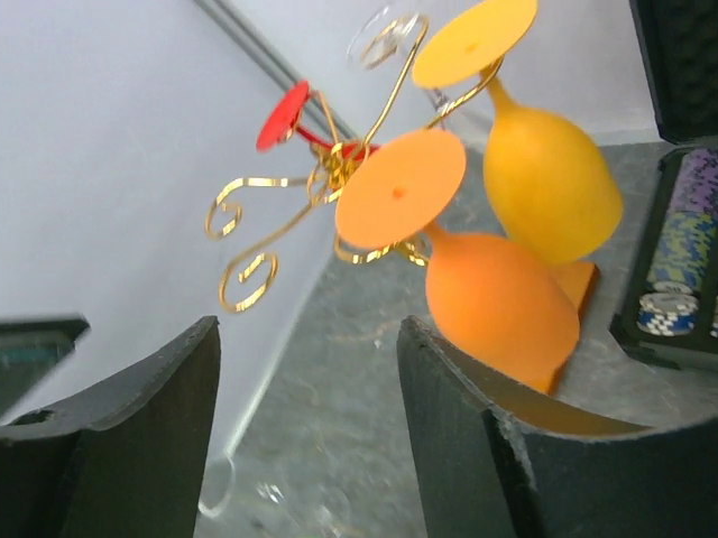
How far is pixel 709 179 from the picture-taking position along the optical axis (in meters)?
0.451

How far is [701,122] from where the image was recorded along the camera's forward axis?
47.8 cm

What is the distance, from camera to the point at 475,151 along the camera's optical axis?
0.754 meters

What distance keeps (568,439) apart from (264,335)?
0.841 meters

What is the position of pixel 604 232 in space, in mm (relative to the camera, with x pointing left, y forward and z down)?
(-167, 349, -25)

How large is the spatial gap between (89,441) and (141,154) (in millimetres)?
714

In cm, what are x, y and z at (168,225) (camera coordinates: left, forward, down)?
(29.5, 72.6, -6.7)

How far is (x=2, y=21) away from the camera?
552 mm

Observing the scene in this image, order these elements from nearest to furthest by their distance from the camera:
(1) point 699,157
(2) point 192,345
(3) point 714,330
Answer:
1. (2) point 192,345
2. (3) point 714,330
3. (1) point 699,157

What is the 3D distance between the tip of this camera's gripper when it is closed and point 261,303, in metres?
0.726

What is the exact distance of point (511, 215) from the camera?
34.7 cm

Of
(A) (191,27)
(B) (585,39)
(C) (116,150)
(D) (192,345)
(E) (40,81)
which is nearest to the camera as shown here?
(D) (192,345)

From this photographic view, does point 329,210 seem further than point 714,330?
Yes

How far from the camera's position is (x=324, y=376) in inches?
27.90

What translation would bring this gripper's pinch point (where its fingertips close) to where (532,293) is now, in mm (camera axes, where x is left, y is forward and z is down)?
(-117, 146, -3)

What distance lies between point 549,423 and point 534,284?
237mm

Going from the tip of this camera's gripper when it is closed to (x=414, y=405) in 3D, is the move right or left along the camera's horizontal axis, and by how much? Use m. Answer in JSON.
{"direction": "right", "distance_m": 0.030}

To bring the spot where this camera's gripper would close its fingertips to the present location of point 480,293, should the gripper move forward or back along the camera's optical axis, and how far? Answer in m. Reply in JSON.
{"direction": "forward", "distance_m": 0.140}

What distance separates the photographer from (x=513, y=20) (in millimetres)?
269

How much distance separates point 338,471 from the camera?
0.608m

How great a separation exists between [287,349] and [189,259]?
217mm

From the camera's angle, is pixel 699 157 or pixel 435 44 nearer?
pixel 435 44

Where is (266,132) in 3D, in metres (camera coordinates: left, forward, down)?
(0.087, 0.447, -0.127)

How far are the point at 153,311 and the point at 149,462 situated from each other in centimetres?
70.6

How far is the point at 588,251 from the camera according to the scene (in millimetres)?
352

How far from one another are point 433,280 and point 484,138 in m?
0.503

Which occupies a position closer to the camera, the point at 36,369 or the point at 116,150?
the point at 36,369
